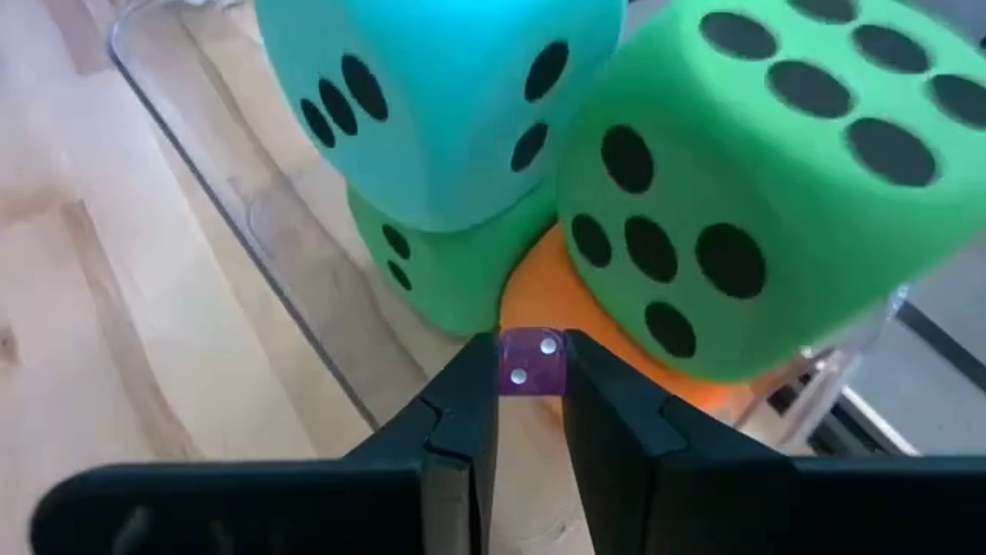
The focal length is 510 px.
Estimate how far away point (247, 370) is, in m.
0.23
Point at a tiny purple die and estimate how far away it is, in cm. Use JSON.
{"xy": [532, 364], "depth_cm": 10.0}
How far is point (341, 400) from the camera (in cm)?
22.3
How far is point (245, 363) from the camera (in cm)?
22.7
